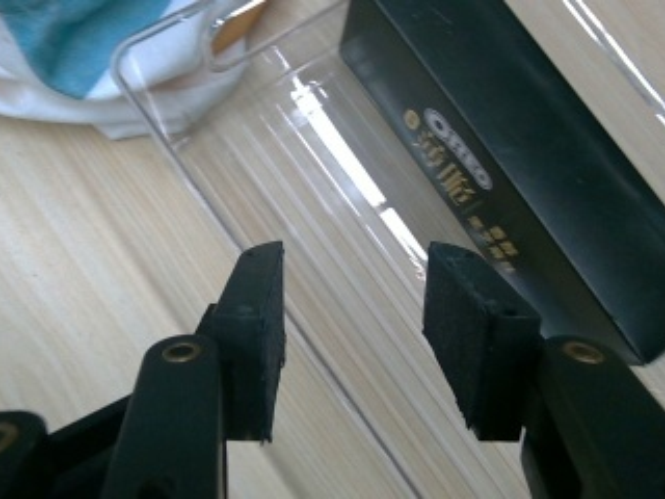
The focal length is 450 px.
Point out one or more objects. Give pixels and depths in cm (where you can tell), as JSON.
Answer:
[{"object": "light wooden table", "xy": [11, 271], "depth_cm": 19.3}, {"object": "clear plastic tray", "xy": [221, 177]}]

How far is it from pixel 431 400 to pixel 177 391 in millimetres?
169

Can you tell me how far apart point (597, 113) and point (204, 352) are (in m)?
0.26

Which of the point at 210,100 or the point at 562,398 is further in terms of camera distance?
the point at 210,100

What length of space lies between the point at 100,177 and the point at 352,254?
12.3 centimetres

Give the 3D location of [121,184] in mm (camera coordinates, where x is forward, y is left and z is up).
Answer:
(207, 98, 30)

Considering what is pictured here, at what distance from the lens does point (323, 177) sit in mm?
221

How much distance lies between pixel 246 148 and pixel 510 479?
0.20 metres

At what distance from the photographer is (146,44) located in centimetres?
16.9

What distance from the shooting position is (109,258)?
0.655 ft

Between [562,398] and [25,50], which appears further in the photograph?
[25,50]

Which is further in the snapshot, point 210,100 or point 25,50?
point 210,100

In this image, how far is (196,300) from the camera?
0.20m

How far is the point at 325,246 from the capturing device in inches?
8.45

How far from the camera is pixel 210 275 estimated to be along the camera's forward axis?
0.671 feet

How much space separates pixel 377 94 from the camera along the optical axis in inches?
8.71

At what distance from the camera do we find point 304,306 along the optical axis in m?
0.21

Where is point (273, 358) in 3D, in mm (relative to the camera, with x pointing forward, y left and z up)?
(81, 11, -20)
